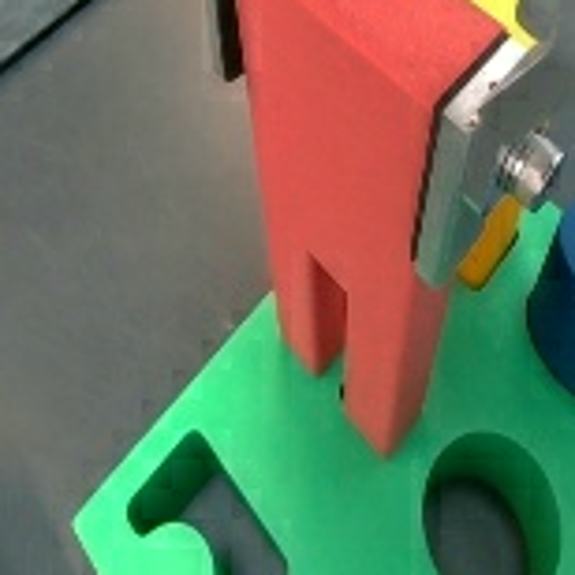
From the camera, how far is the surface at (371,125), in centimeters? 12.1 centimeters.
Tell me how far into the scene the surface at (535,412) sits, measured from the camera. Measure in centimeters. 23.8 centimeters.
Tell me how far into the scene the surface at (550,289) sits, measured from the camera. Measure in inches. 8.8 inches.
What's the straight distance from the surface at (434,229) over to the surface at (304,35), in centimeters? 4.2 centimeters.
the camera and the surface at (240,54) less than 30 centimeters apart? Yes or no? Yes.
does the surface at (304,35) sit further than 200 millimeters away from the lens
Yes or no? No.
